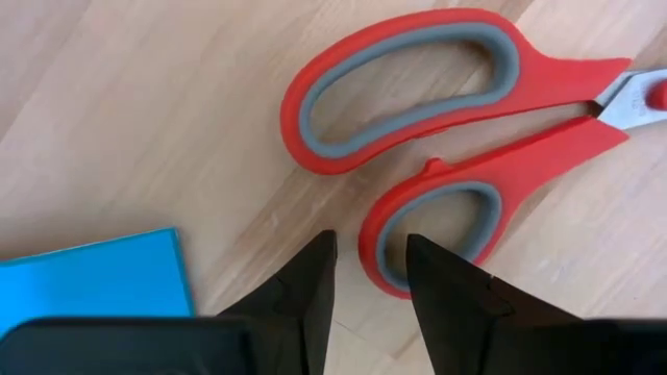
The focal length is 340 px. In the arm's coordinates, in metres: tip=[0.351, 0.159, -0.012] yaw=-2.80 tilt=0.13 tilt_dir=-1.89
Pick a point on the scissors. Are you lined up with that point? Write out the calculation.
Scissors: at (538, 81)
Where the gripper would land: (368, 245)
Offset right in the picture ≈ 0.043 m
Offset up in the picture ≈ 0.050 m
Picture right, in the arm's axes = (cos(yaw), sin(yaw)) = (cos(-2.80), sin(-2.80)) = (-0.942, -0.335)
Picture up, in the arm's axes = (-sin(yaw), cos(yaw)) = (0.335, -0.942)
Move = offset right × picture right + offset up × picture up = 0.043 × (-0.942, -0.335) + 0.050 × (0.335, -0.942) = (-0.024, -0.062) m
Goal = tip + move = (0.351, 0.159) + (-0.024, -0.062) = (0.327, 0.097) m
Distance to move = √((-0.024)² + (-0.062)²) = 0.066 m
Lined up (within 0.02 m)? 0.066 ≥ 0.02, so no
